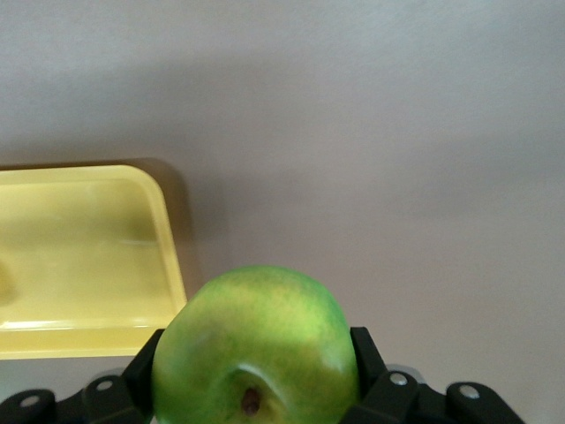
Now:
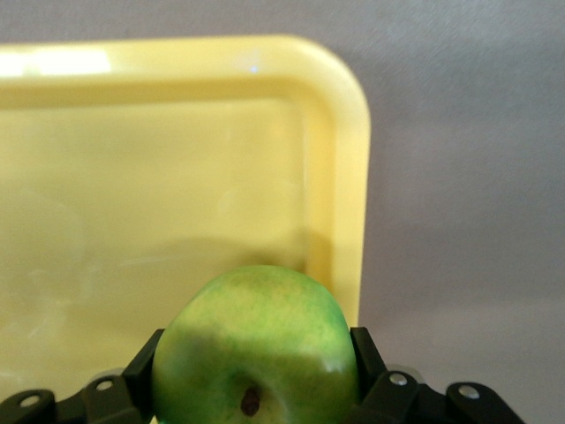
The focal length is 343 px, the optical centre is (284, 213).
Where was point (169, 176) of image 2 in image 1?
[96, 209]
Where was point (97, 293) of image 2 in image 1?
[71, 259]
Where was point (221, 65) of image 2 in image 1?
[102, 174]
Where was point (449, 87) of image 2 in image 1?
[210, 171]
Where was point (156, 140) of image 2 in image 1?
[89, 195]
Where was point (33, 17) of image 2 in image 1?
[35, 149]
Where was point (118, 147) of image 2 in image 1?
[73, 197]
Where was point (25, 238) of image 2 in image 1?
[37, 235]
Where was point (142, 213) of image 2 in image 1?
[87, 224]
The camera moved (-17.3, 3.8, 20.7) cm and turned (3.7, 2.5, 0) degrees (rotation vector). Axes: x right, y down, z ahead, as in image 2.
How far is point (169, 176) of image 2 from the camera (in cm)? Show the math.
Match in image 1: (96, 209)
Lens distortion: small
With the camera's turn undone = (96, 209) rotated by (-3.7, -2.5, 0) degrees = (76, 231)
Parallax in x = 76 - 169 = -93 px
Pixels from centre = 76 - 284 = -208 px
Depth = (focal length × move right - pixels from centre × move ahead) / parallax = (343 × (-17.3) - (-208) × 20.7) / (-93) = (-5933.9 - (-4305.6)) / (-93) = -1628.3 / (-93) = 17.5 cm
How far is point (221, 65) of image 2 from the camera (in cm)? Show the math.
Match in image 1: (102, 174)
Lens distortion: small
With the camera's turn undone = (102, 174) rotated by (-3.7, -2.5, 0) degrees = (83, 196)
Parallax in x = 83 - 221 = -138 px
Pixels from centre = 83 - 284 = -201 px
Depth = (focal length × move right - pixels from centre × move ahead) / parallax = (343 × (-17.3) - (-201) × 20.7) / (-138) = (-5933.9 - (-4160.7)) / (-138) = -1773.2 / (-138) = 12.8 cm
